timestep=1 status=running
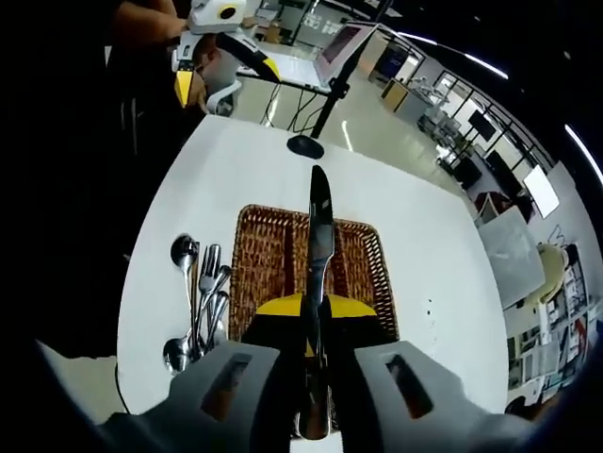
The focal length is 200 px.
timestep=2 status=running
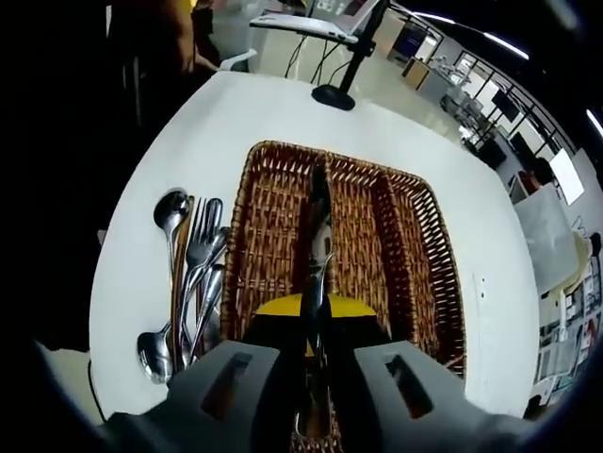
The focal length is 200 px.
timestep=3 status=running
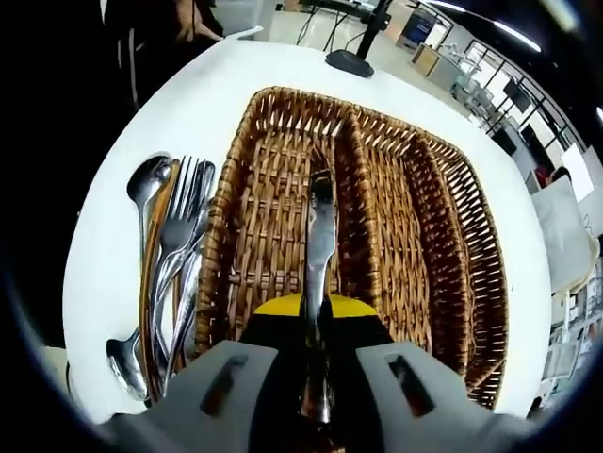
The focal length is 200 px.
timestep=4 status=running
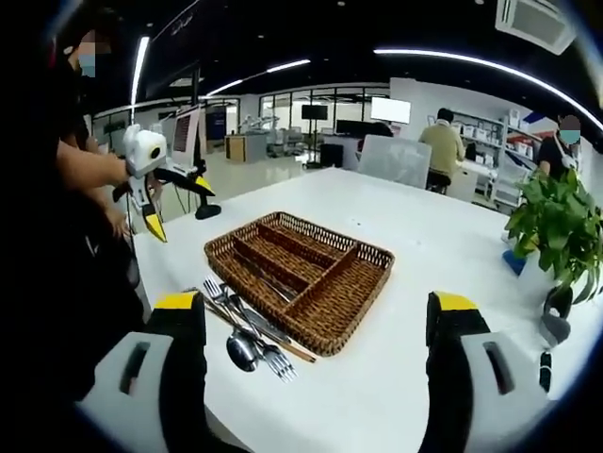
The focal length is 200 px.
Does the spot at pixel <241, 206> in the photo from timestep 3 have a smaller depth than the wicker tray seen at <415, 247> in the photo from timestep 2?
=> Yes
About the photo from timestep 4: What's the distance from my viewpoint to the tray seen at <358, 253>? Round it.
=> 0.4 m
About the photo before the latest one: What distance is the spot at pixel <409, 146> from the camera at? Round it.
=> 0.2 m
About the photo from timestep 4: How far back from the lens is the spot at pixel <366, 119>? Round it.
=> 5.4 m
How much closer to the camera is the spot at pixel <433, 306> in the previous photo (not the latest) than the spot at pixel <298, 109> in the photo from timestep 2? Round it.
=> 0.2 m
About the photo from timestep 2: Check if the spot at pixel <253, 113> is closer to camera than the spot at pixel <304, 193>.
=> No
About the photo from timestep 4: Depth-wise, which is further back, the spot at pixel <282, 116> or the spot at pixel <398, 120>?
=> The spot at pixel <282, 116>
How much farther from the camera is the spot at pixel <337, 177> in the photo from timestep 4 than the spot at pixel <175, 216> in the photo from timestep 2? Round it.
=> 0.9 m
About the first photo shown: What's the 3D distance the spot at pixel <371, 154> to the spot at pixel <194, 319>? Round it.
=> 2.6 m
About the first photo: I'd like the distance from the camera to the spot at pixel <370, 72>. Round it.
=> 4.8 m
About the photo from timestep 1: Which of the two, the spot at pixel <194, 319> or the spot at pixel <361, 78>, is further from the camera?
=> The spot at pixel <361, 78>
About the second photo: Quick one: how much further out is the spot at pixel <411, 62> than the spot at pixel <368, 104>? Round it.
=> 3.1 m
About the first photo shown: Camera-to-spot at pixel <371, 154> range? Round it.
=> 2.5 m
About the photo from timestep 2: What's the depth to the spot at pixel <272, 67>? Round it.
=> 2.3 m
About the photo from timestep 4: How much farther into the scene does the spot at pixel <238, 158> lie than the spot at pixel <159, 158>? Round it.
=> 4.8 m
